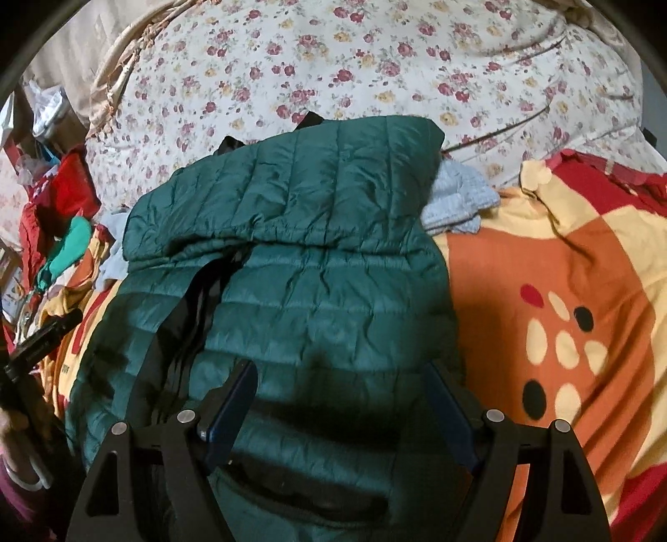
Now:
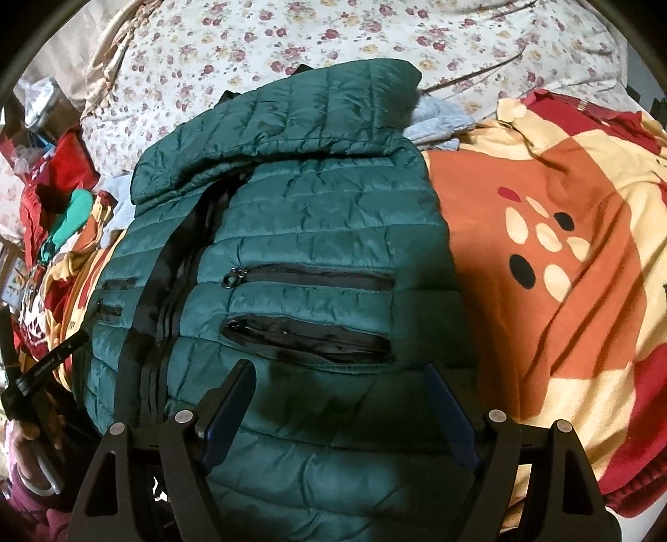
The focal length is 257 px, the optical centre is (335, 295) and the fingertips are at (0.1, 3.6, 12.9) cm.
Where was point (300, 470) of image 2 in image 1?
out of view
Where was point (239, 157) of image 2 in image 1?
[233, 238]
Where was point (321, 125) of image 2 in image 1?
[328, 212]
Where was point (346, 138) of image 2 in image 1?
[356, 233]
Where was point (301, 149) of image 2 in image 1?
[303, 241]
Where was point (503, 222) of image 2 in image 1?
[522, 339]
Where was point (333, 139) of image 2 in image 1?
[341, 233]
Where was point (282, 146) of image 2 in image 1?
[282, 235]
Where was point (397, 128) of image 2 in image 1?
[415, 214]
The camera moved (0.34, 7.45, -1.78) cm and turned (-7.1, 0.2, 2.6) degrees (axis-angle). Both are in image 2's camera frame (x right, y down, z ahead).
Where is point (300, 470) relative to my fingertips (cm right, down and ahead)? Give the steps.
In image 1: out of view, so can't triangulate
Estimated depth: about 11.2 cm
Right of the camera: about -1.9 cm
Down from the camera: about 9.3 cm
Offset = (right, down, depth) - fingertips = (-1.9, 9.3, 11.2) - (0.1, 3.6, 12.9) = (-2.0, 5.7, -1.7) cm
Is that point where the fingertips would close? no
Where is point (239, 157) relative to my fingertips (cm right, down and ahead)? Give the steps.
In image 1: (233, 238)
Lens distortion: too large to triangulate
Estimated depth: about 24.5 cm
Right of the camera: about -10.8 cm
Down from the camera: about -15.4 cm
Offset = (right, down, depth) - fingertips = (-10.8, -15.4, 24.5) - (0.1, 3.6, 12.9) = (-10.9, -19.0, 11.6) cm
Is that point where the fingertips would close? no
